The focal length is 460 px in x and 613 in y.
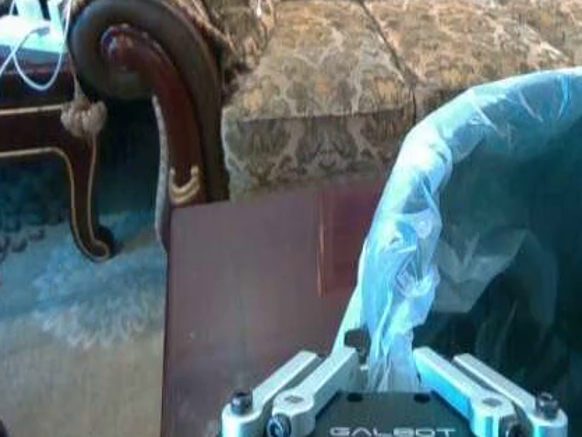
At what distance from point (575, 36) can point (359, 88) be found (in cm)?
81.7

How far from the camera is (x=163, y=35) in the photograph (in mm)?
1093

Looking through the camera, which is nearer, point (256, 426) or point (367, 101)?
point (256, 426)

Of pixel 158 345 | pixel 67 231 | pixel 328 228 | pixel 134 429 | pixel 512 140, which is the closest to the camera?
pixel 512 140

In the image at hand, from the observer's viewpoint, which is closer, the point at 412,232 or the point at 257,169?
the point at 412,232

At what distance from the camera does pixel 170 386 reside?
0.608 meters

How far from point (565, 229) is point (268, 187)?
39.73 inches

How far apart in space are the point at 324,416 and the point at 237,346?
49.3 cm

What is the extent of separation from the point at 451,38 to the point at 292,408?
54.25 inches

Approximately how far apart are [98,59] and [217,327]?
675 millimetres

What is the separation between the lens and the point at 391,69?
1276mm

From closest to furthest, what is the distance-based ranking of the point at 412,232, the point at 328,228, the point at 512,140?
the point at 412,232
the point at 512,140
the point at 328,228

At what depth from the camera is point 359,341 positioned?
191 mm

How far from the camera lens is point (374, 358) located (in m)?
0.192

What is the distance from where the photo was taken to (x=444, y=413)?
0.498ft

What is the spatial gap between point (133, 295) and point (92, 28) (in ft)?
1.932

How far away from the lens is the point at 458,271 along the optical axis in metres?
0.253

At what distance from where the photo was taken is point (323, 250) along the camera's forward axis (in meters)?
0.745

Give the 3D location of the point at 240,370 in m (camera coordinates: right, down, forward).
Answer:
(-0.063, 0.148, 0.614)

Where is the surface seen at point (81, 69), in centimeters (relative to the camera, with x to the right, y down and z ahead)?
(-47.8, -26.1, 111.0)

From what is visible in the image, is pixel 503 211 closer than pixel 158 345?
Yes

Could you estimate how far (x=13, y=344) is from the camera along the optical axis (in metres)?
1.335

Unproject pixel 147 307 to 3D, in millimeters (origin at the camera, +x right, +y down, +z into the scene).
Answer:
(-403, 188, 1372)
